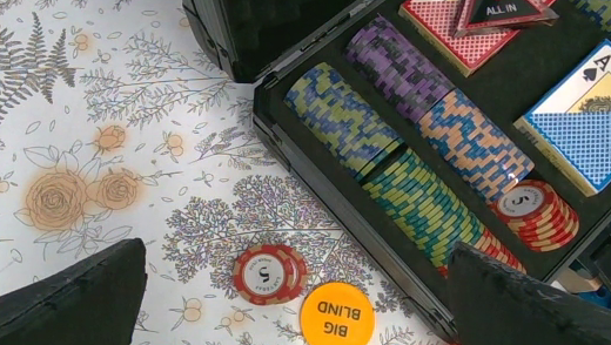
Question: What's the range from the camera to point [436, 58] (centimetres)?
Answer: 33.3 centimetres

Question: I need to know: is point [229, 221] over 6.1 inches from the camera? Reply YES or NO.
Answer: YES

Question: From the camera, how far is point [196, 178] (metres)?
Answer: 0.352 metres

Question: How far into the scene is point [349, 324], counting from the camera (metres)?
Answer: 0.327 metres

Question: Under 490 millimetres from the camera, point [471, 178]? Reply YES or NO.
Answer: YES

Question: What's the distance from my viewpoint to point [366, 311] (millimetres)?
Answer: 331 millimetres

